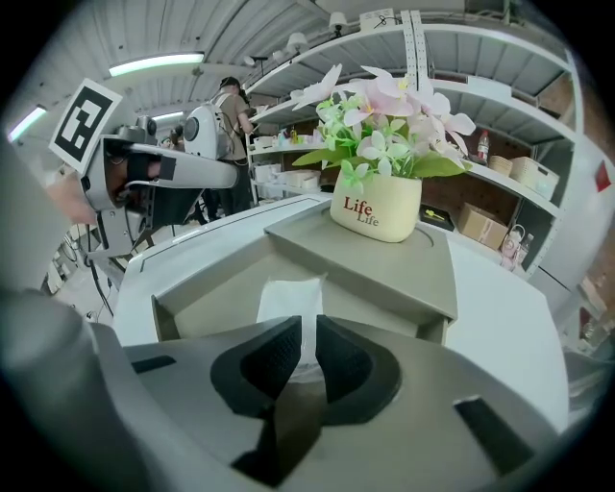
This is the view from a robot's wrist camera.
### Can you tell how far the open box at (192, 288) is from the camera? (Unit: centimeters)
I'd say 14.1cm.

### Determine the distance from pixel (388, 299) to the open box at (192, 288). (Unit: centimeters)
Around 21.0cm.

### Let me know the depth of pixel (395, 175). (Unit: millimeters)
The camera is 139mm from pixel (395, 175).

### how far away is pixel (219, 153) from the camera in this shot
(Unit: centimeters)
Somewhere near 93.9cm.

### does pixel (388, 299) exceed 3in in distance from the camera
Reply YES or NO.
YES

